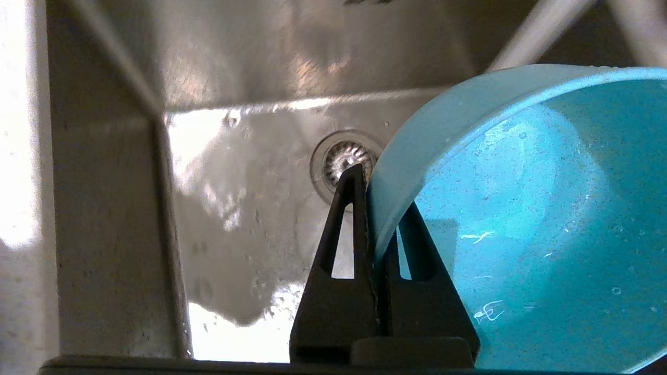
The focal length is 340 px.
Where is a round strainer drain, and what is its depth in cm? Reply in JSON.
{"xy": [348, 149], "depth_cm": 45.8}
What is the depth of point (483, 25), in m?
0.39
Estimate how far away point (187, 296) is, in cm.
37.2
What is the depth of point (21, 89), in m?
0.19
